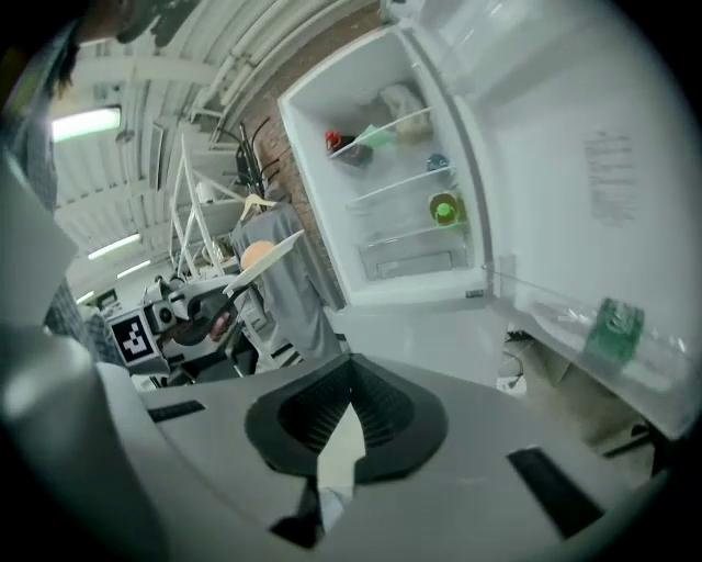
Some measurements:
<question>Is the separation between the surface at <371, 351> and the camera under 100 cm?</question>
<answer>Yep</answer>
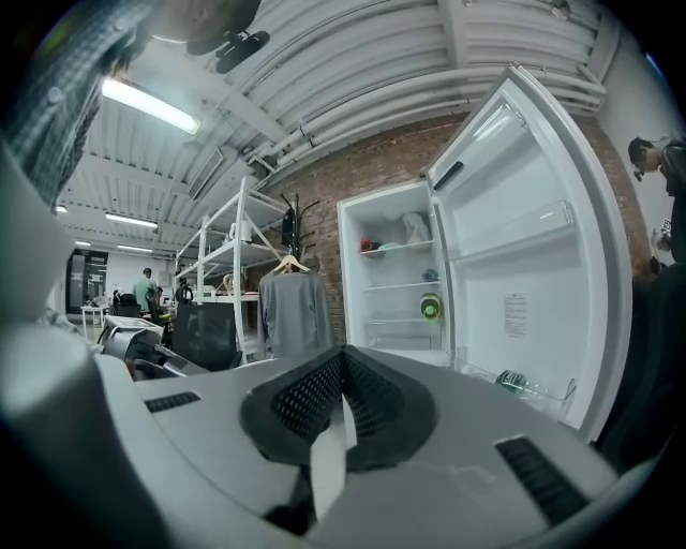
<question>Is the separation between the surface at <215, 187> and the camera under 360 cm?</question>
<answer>Yep</answer>
